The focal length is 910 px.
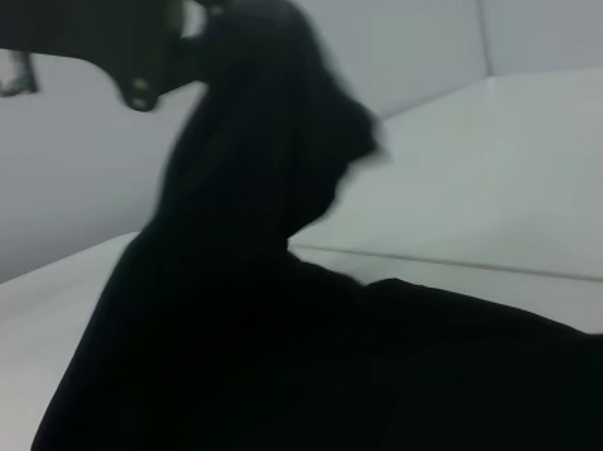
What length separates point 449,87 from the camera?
1.203 m

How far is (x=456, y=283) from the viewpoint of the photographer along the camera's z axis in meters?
0.565

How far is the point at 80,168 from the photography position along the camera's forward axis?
0.908m

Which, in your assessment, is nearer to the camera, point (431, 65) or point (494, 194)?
point (494, 194)

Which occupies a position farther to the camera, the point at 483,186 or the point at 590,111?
the point at 590,111

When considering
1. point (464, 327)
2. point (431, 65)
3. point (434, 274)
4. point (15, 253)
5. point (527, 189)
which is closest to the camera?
point (464, 327)

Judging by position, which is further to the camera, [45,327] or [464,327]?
[45,327]

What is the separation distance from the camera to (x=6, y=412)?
1.759 feet

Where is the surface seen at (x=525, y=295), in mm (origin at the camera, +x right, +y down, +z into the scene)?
(128, 40, 525)

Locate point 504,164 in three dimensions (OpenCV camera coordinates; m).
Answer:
(0.182, -0.055, 0.818)

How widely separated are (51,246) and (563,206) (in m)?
0.497

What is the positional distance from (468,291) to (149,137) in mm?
494

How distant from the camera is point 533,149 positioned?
843 mm

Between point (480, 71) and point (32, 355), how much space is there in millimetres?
805

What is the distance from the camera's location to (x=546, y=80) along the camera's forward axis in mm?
1144

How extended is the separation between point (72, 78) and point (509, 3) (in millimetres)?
592

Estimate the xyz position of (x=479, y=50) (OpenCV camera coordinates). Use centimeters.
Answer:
(24.0, -23.8, 122.7)

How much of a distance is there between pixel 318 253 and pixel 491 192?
15.9cm

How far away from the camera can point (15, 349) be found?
638 millimetres

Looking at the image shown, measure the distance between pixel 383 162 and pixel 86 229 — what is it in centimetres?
30.9

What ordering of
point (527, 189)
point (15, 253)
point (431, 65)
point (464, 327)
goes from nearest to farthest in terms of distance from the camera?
point (464, 327)
point (527, 189)
point (15, 253)
point (431, 65)

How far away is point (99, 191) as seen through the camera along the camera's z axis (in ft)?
3.032

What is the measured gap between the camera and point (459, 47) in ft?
3.955
